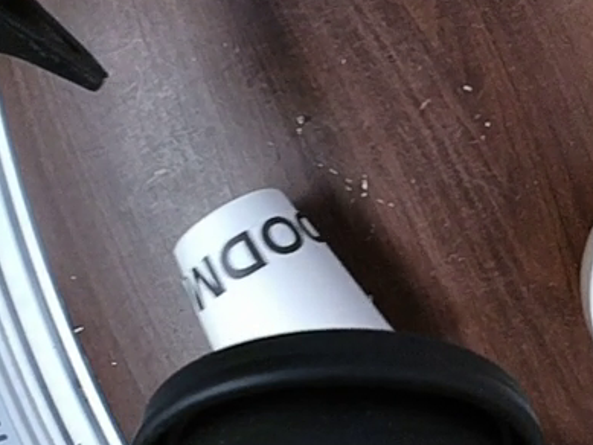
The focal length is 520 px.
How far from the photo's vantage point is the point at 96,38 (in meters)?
0.301

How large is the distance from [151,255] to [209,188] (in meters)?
0.053

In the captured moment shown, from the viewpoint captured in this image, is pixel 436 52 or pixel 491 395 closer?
pixel 491 395

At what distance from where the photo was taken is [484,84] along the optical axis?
0.834 ft

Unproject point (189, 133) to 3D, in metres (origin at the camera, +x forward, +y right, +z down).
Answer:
(0.288, -0.061, -0.051)

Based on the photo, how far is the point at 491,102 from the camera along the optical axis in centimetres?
25.4

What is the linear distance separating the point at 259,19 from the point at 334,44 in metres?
0.046

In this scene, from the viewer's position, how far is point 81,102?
303 mm

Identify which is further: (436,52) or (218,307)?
(436,52)

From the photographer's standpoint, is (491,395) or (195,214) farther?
(195,214)

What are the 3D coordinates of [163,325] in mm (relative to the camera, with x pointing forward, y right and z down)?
(294, -78, 60)

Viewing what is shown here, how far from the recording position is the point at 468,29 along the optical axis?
0.255 m

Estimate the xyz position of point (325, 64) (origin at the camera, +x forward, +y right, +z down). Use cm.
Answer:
(27.1, 1.5, -8.5)

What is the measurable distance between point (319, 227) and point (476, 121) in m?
0.100

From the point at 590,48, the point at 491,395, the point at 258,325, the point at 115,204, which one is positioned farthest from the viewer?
the point at 115,204

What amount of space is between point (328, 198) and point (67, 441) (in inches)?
9.51

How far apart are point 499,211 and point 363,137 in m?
0.081

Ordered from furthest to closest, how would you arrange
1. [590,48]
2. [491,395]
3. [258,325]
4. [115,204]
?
1. [115,204]
2. [590,48]
3. [258,325]
4. [491,395]

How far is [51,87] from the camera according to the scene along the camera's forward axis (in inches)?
12.14

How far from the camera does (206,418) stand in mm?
85

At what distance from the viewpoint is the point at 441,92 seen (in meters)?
0.259

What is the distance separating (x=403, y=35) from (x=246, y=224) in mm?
135

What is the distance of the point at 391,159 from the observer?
0.870ft
